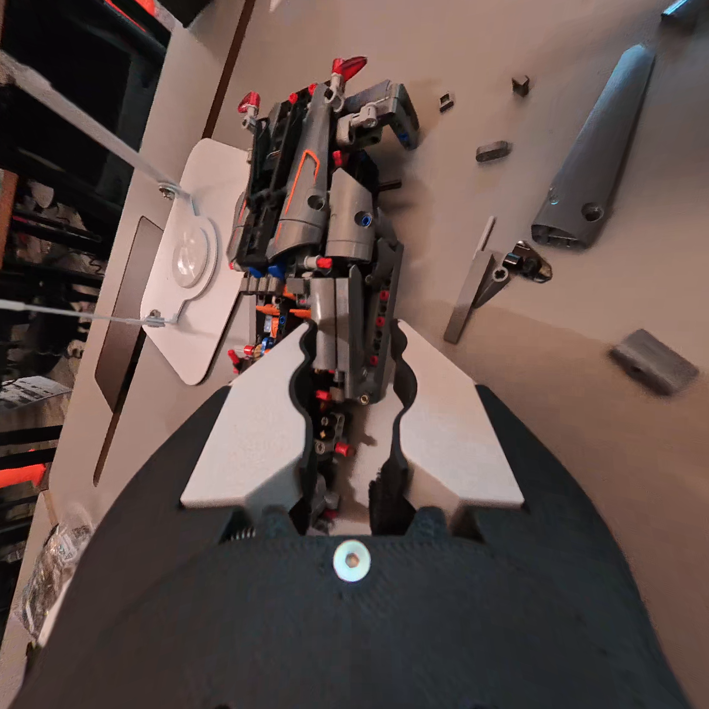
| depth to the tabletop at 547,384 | 5.6 inches |
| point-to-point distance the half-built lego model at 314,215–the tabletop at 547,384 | 5.6 inches |
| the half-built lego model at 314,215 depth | 6.0 inches |
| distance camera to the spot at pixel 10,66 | 7.0 inches |
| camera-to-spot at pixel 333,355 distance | 6.2 inches |
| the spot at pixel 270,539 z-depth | 2.0 inches |
